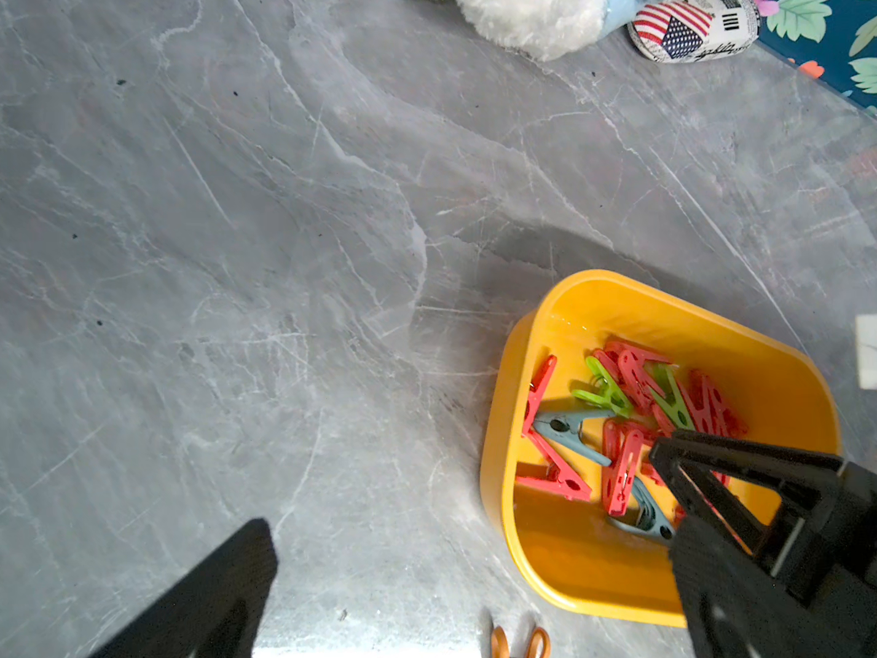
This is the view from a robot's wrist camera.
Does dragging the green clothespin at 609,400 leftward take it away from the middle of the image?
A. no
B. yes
A
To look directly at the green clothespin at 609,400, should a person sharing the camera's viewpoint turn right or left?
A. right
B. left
A
